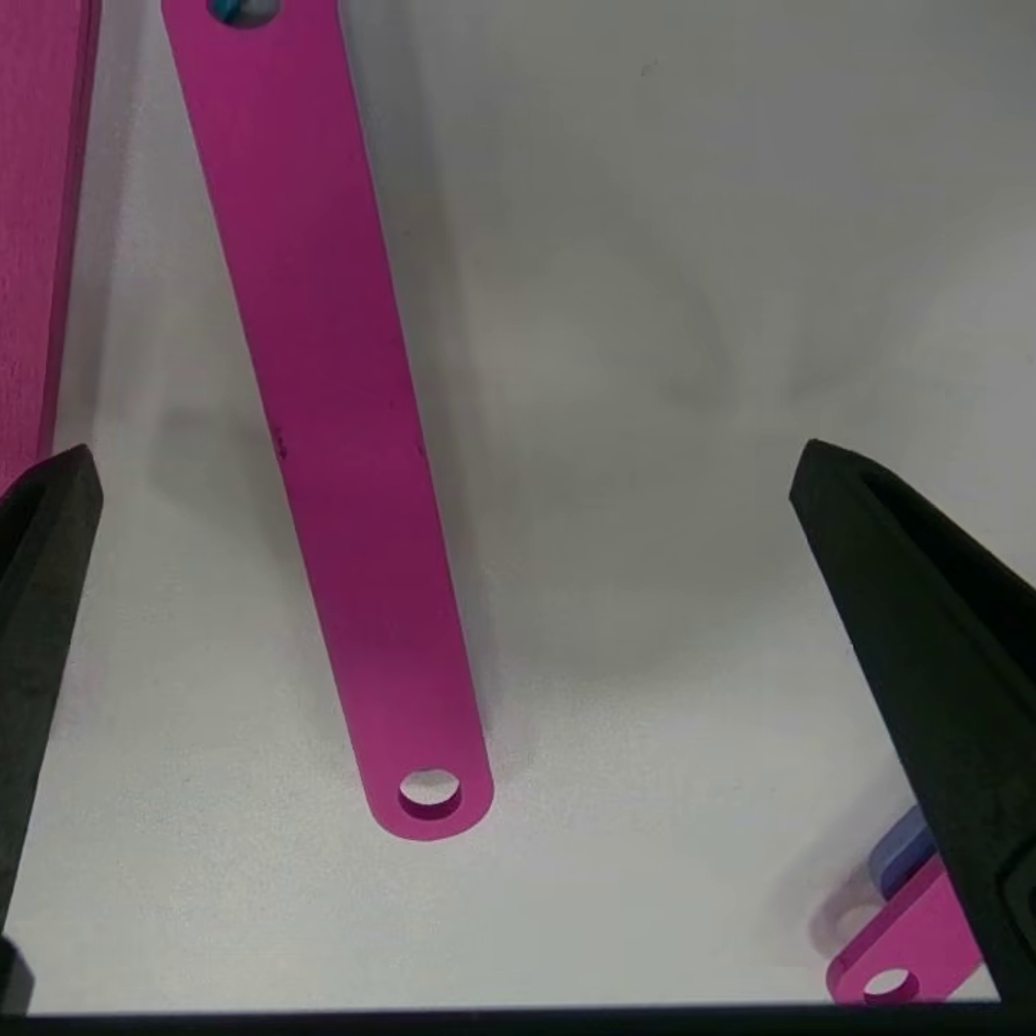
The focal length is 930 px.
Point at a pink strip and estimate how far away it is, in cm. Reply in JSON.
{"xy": [268, 88], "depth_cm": 11.0}
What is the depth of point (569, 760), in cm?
15.3
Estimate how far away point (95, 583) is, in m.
0.14
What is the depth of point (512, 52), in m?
0.12
